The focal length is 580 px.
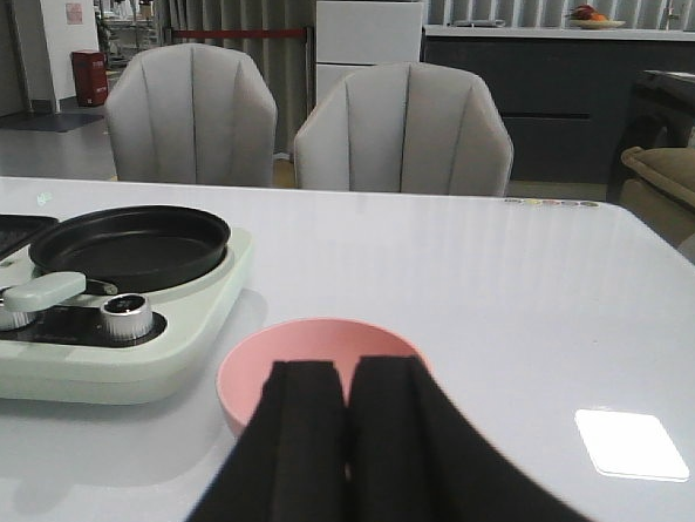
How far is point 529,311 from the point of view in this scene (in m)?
0.565

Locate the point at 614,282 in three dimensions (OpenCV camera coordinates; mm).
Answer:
(286, 22, 631)

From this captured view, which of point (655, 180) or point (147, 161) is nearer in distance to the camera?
point (655, 180)

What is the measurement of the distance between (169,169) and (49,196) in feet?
2.997

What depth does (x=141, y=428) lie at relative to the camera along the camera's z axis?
39.1 centimetres

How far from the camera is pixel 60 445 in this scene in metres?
0.376

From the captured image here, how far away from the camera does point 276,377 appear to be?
106mm

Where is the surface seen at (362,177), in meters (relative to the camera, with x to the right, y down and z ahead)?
(0.035, -0.193, 1.333)

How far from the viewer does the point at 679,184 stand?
1356 millimetres

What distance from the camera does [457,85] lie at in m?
1.273

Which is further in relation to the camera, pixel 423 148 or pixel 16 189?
pixel 423 148

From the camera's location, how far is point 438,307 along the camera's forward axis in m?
0.564

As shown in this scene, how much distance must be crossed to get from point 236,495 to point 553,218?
80.5cm

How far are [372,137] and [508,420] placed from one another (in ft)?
3.236

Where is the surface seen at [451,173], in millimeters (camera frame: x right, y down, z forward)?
(232, -196, 1284)

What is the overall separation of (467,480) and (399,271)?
0.565 meters

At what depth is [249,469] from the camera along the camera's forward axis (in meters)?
0.078

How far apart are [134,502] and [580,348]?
0.370 meters

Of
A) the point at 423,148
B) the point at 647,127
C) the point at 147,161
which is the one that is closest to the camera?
the point at 423,148

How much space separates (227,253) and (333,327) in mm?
143

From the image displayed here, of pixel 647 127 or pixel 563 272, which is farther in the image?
pixel 647 127

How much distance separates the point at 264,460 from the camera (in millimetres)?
81

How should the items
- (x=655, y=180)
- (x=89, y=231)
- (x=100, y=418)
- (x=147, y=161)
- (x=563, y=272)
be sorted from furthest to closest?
(x=147, y=161) > (x=655, y=180) > (x=563, y=272) > (x=89, y=231) > (x=100, y=418)
